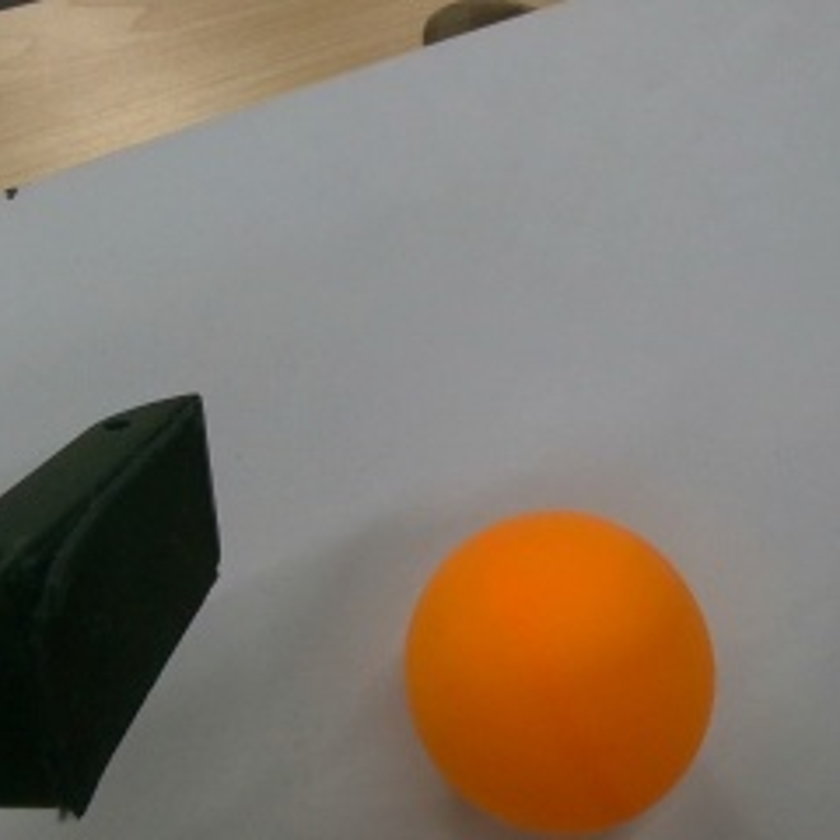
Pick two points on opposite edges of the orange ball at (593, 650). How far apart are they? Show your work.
Real size ~ 3.8 cm
Edge pixels: (430, 759), (687, 588)
Size in pixels = sqrt((687 - 430)**2 + (759 - 588)**2) = 309 px
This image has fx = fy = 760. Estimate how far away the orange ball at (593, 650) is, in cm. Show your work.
Distance = focal length * real size / size in pixels = 760 * 3.8 / 309 = 9.3 cm
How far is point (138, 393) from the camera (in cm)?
13.9
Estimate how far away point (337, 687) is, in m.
0.116
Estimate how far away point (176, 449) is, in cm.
8.7
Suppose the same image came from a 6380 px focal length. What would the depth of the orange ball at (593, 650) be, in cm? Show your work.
Distance = focal length * real size / size in pixels = 6380 * 3.8 / 309 = 78.5 cm
